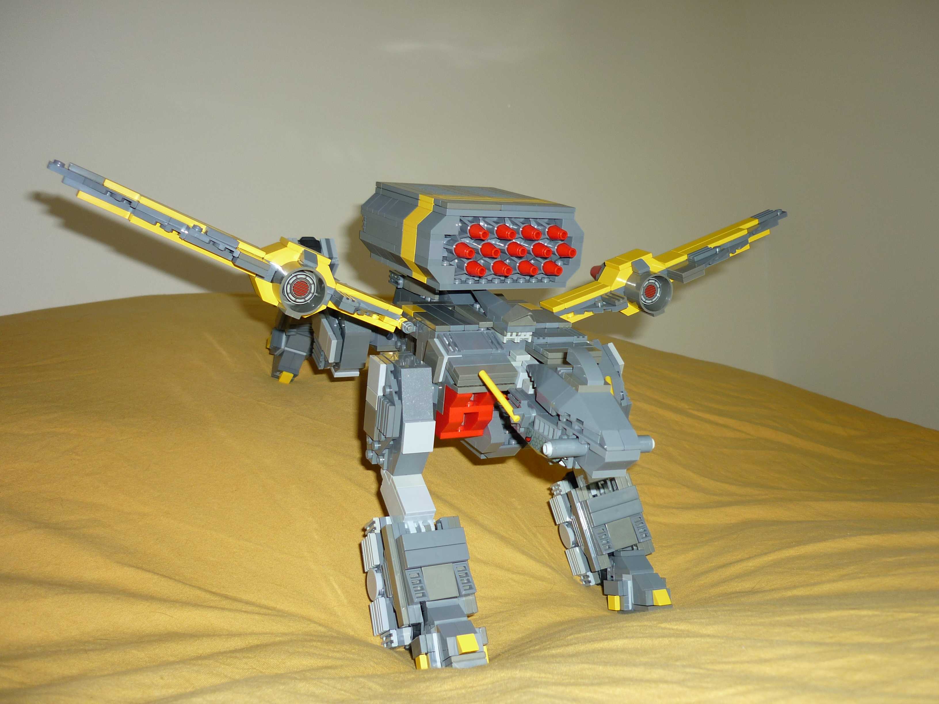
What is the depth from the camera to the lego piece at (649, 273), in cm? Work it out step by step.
Edge pixels: (542, 301), (768, 234)
True span parallel to the image plane ≈ 14.9 cm
Apparent span = sqrt((768 - 542)^2 + (301 - 234)^2) = 236 px
Focal length ≈ 890 px
Distance from the camera = focal length * true span / apparent span = 890 * 14.9 / 236 = 56.2 cm
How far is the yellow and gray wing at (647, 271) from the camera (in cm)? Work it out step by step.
Edge pixels: (540, 302), (768, 234)
True span parallel to the image plane ≈ 15.0 cm
Apparent span = sqrt((768 - 540)^2 + (302 - 234)^2) = 238 px
Distance from the camera = focal length * true span / apparent span = 890 * 15.0 / 238 = 56.1 cm
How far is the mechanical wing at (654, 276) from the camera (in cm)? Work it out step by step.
Edge pixels: (540, 302), (769, 233)
True span parallel to the image plane ≈ 15.1 cm
Apparent span = sqrt((769 - 540)^2 + (302 - 233)^2) = 239 px
Distance from the camera = focal length * true span / apparent span = 890 * 15.1 / 239 = 56.2 cm
